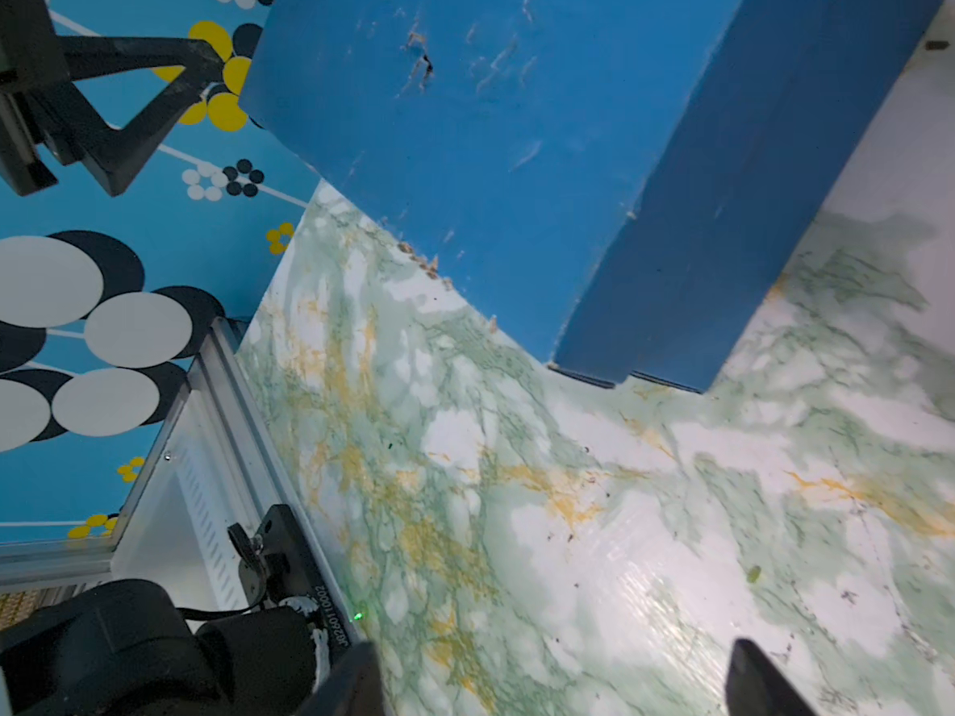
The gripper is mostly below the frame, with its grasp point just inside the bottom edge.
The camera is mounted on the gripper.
How far is the tiny code strip seen at (337, 616) displaced sideways from the gripper fingers? In meters, please. A rough figure will do. Digits only. Use signs: + is left.
Answer:
0.13
fingertips to the tiny code strip seen at (337, 616), forward component along the tool axis only? In meters, please. A rough figure will do. Digits only.
Answer:
0.18
